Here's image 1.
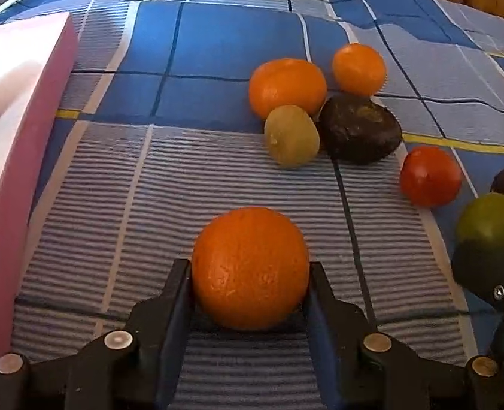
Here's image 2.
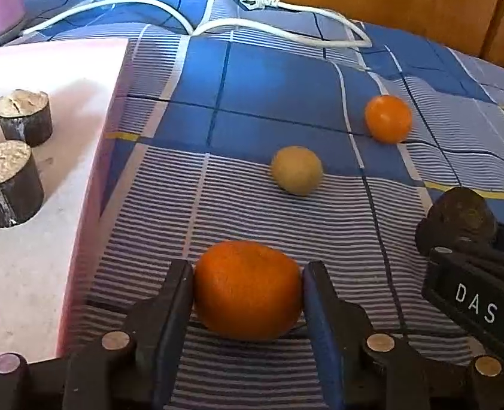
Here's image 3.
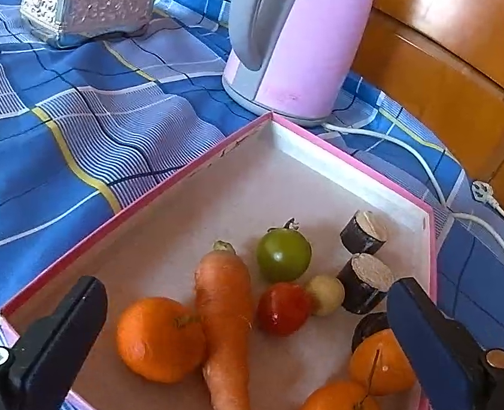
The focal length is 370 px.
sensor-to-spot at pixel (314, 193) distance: 32.5 centimetres
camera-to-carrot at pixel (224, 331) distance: 16.4 centimetres
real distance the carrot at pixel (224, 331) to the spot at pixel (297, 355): 5.6 centimetres
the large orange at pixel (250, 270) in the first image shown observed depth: 10.2 centimetres
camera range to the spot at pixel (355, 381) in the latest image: 16.2 centimetres
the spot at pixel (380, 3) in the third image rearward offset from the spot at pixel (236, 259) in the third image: 29.4 centimetres
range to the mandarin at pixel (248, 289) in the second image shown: 11.3 centimetres
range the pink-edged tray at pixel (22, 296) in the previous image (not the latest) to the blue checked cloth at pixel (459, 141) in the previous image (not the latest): 31.9 centimetres
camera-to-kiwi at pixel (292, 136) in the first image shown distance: 16.2 centimetres
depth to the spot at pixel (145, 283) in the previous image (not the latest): 14.6 centimetres
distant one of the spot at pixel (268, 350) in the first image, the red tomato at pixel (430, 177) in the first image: The red tomato at pixel (430, 177) in the first image
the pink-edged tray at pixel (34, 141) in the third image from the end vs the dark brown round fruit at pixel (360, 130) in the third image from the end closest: The pink-edged tray
